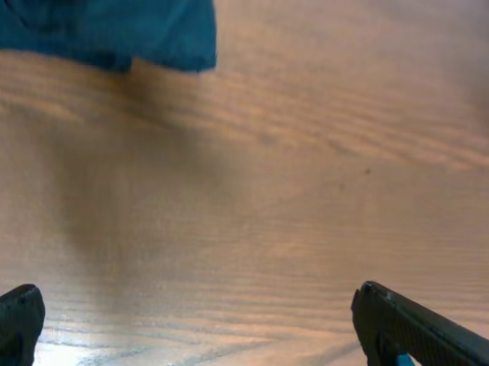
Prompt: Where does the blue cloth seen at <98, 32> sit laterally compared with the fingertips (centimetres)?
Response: left by 9

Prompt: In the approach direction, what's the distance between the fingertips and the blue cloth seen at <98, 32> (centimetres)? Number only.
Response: 24

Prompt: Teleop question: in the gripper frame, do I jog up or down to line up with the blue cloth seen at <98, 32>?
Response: up

